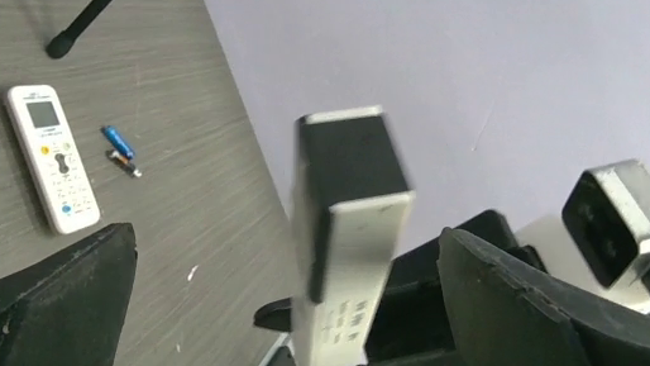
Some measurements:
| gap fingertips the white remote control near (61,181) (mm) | 376 |
